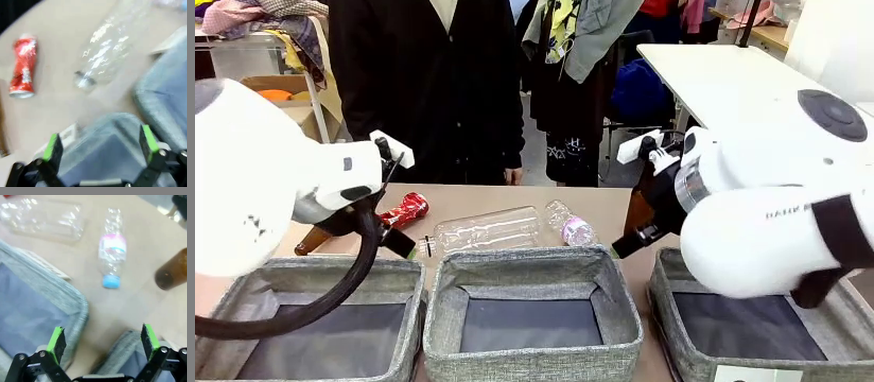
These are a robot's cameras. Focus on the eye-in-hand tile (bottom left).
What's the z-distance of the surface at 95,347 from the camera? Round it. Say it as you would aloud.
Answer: eleven inches
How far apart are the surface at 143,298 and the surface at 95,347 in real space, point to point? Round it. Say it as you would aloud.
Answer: six inches
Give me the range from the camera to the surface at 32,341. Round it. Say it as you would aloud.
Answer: eleven inches
